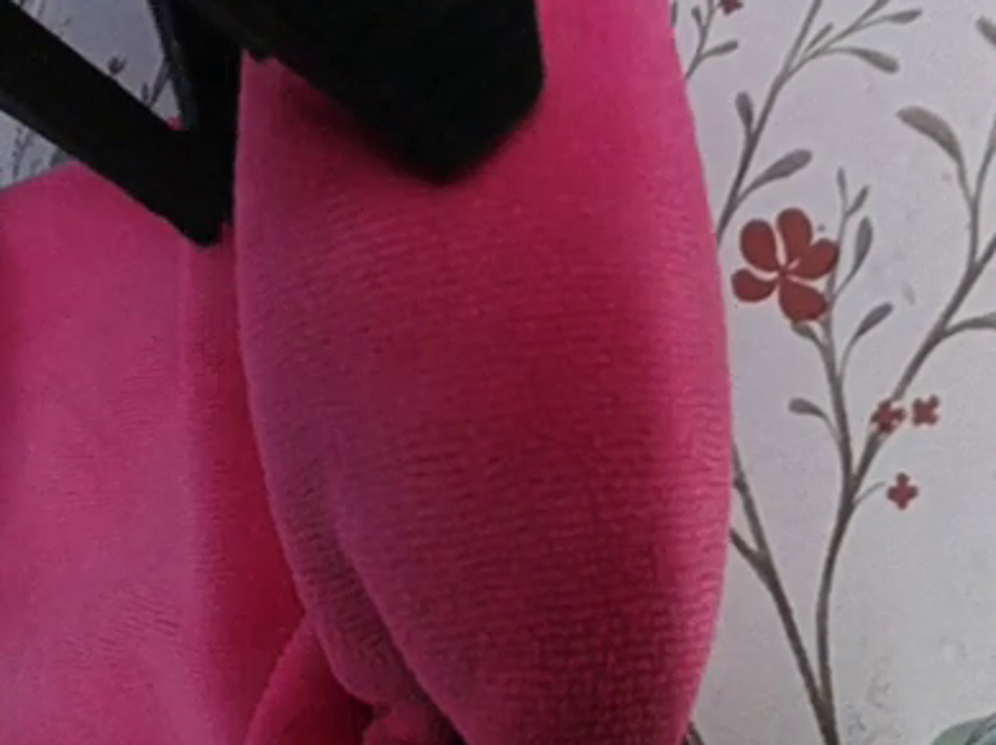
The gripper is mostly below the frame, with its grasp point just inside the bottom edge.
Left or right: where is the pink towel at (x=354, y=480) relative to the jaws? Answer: left
